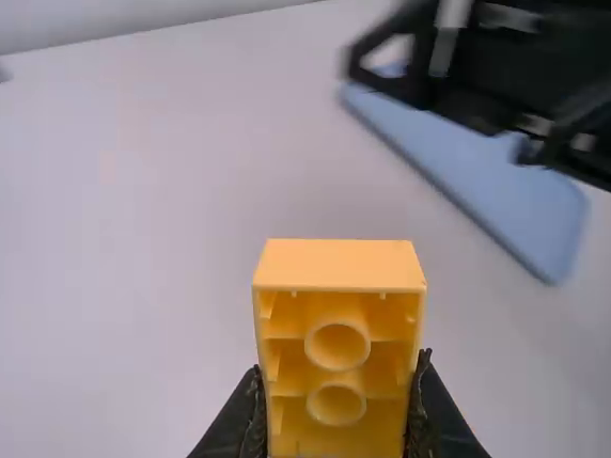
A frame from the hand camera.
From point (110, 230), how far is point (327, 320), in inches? 11.4 inches
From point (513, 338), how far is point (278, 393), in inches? 16.6 inches
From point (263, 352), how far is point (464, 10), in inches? 8.6 inches
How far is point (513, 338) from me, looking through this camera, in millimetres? 429 millimetres
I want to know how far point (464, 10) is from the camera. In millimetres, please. 219 millimetres
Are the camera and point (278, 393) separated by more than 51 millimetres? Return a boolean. true
